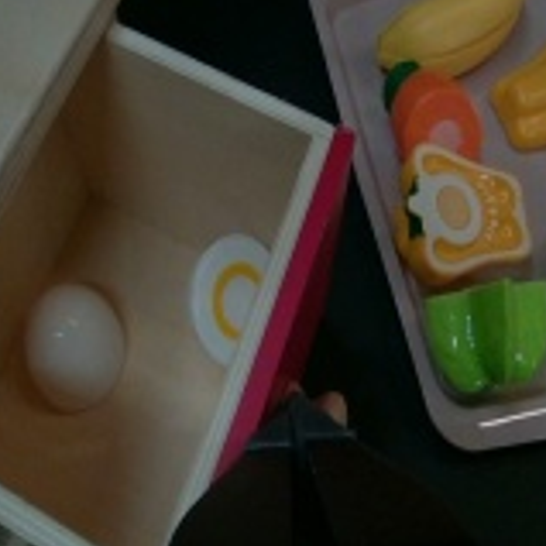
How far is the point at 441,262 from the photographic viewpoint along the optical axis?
0.242 m

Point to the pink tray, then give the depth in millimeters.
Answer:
(544, 413), 230 millimeters

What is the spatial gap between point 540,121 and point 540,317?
0.103 m

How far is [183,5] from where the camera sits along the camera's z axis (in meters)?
0.342

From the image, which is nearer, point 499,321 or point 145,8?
point 499,321

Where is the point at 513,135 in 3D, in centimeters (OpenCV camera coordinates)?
(13.0, -5.6, 29.6)

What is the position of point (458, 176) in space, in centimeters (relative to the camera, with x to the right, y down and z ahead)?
(8.8, -3.4, 25.8)

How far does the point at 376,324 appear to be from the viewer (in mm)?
261

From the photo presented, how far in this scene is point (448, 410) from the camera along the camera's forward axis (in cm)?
23.0

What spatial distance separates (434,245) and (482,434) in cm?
6.6

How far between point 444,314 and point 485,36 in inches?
5.50

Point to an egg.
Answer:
(70, 338)

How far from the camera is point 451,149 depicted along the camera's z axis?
0.268 metres

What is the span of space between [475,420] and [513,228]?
7.5 centimetres

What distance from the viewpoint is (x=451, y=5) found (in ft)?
0.964

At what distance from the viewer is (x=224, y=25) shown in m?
0.335

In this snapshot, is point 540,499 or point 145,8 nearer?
point 540,499

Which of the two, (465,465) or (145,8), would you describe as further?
(145,8)

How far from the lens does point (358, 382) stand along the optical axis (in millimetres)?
250
